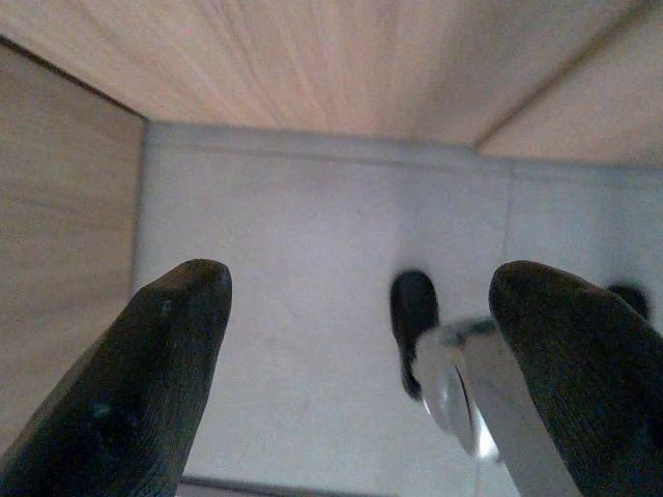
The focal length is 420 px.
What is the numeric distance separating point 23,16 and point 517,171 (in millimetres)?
599

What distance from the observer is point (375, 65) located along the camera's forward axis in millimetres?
383

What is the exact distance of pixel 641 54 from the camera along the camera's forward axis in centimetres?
31.3

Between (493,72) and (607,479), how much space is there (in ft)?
1.25

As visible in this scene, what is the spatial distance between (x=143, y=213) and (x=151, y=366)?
2.152 ft

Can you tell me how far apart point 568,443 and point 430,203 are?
1.907ft

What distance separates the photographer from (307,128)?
62.4 cm

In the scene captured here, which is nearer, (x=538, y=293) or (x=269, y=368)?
(x=538, y=293)

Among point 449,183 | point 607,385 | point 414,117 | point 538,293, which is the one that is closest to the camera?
point 607,385

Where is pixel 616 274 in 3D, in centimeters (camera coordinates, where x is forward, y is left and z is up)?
(62.4, -42.6, -3.8)

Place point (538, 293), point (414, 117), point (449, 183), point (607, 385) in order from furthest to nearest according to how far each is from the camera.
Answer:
point (449, 183), point (414, 117), point (538, 293), point (607, 385)

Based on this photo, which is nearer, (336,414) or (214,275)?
(214,275)

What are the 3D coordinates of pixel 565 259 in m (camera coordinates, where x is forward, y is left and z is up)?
(0.629, -0.351, -0.015)

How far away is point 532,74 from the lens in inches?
14.50

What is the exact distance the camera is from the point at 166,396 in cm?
6.4

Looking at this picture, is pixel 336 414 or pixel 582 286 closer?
pixel 582 286

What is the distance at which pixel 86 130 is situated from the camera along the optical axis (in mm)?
504

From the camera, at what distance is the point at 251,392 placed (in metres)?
0.67

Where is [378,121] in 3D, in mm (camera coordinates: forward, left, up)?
(558, -63, 168)

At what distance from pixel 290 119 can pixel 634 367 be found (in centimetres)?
56.0

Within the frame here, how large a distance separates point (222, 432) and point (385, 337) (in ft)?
0.99

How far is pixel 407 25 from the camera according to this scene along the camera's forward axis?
1.016 ft

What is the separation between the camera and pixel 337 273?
64.8cm
